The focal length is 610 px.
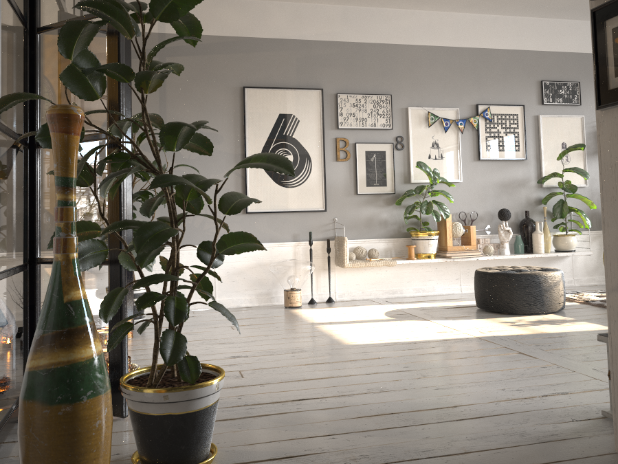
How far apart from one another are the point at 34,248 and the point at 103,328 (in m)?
0.56

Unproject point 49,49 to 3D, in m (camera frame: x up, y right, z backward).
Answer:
(0.86, -1.23, -2.81)

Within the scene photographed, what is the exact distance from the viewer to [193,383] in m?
2.05

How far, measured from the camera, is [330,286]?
6.10m

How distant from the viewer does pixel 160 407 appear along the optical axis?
2.01 m

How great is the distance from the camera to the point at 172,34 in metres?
5.66

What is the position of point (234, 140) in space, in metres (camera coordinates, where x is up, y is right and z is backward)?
(0.89, -0.72, -5.83)

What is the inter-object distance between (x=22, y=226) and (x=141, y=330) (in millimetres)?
962

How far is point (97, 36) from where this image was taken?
2.65 m

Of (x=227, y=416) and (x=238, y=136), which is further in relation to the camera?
(x=238, y=136)

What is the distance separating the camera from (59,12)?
278 cm

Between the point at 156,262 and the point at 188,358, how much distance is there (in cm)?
374

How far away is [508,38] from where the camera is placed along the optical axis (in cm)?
659

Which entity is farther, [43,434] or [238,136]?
[238,136]

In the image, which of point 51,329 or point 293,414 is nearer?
point 51,329

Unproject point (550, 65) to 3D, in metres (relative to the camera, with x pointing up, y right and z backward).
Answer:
(1.87, 2.71, -6.73)

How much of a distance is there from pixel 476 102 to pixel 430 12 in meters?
1.08

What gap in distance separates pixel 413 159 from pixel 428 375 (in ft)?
11.3

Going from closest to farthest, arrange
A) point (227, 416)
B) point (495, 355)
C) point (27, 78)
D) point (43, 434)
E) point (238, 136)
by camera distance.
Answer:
point (43, 434)
point (227, 416)
point (27, 78)
point (495, 355)
point (238, 136)

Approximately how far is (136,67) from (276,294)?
2.54 m

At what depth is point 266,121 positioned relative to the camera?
19.3 feet

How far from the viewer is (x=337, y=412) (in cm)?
267

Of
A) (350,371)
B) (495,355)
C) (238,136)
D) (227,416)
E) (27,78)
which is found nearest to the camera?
(227,416)
